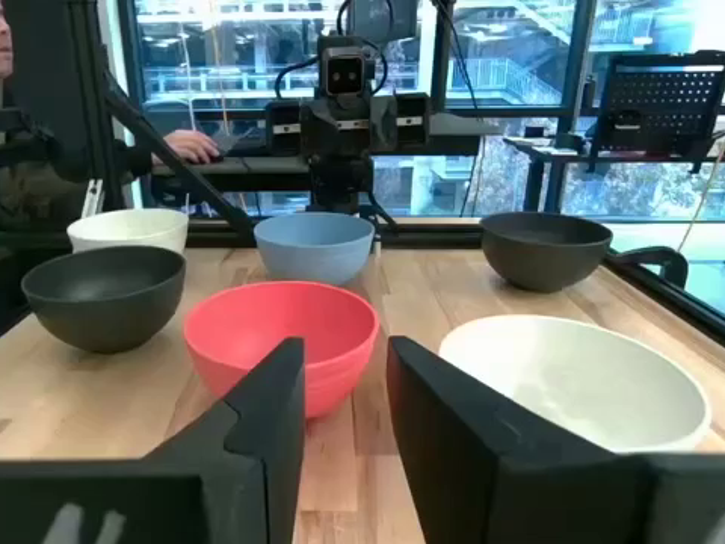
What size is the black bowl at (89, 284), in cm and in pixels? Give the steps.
Real size ≈ 12.7 cm
Edges: (36, 311), (182, 290)
Size in pixels = √((182 - 36)² + (311 - 290)²) = 148 px
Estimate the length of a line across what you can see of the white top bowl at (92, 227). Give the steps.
Real size ≈ 15.5 cm
Edges: (68, 229), (186, 231)
Size in pixels = √((186 - 68)² + (231 - 229)²) = 118 px
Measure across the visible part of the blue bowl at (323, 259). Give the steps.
Real size ≈ 13.2 cm
Edges: (259, 249), (369, 249)
Size in pixels = 369 - 259 = 110 px
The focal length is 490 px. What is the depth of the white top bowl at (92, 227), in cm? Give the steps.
Depth = focal length × real size / size in pixels = 490 × 15.5 / 118 = 64.4 cm
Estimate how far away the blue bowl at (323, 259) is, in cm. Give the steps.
Depth = focal length × real size / size in pixels = 490 × 13.2 / 110 = 58.8 cm
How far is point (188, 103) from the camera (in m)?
3.491
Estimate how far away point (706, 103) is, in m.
2.060
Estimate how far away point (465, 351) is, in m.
0.360
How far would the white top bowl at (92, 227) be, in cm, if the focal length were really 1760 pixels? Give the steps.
Depth = focal length × real size / size in pixels = 1760 × 15.5 / 118 = 231.2 cm
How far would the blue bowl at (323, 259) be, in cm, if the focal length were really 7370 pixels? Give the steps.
Depth = focal length × real size / size in pixels = 7370 × 13.2 / 110 = 884.4 cm
